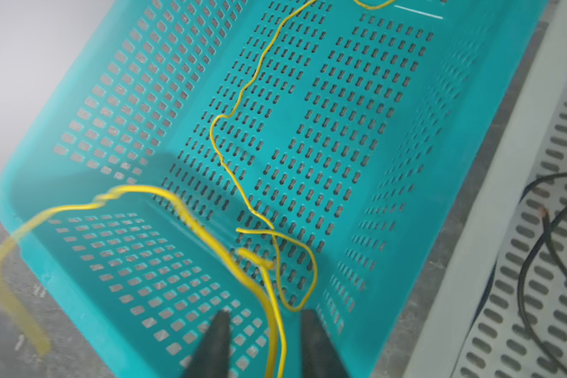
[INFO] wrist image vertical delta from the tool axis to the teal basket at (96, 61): Up 2.0in.
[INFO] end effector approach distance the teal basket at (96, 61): 6.8in.
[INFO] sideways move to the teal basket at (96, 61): Left 5.1in.
